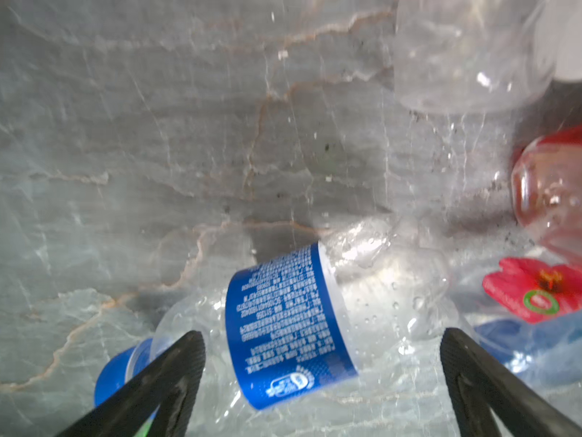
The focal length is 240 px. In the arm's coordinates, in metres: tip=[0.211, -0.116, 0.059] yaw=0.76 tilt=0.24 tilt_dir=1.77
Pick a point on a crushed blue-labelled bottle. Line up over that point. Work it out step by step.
Crushed blue-labelled bottle: at (303, 321)
Going straight down, the gripper lands at: (322, 348)
Error right in the picture ≈ -0.007 m
Error up in the picture ≈ 0.010 m
Picture right, in the arm's axes = (cos(yaw), sin(yaw)) = (cos(0.76), sin(0.76)) = (0.725, 0.689)
Picture up, in the arm's axes = (-sin(yaw), cos(yaw)) = (-0.689, 0.725)
Move = error right × picture right + error up × picture up = -0.007 × (0.725, 0.689) + 0.010 × (-0.689, 0.725) = (-0.012, 0.002) m
Target = tip + move = (0.211, -0.116) + (-0.012, 0.002) = (0.199, -0.114) m
Length of the move = √((-0.012)² + 0.002²) = 0.012 m
Lined up before the move (within 0.02 m)? 0.012 < 0.02, so yes
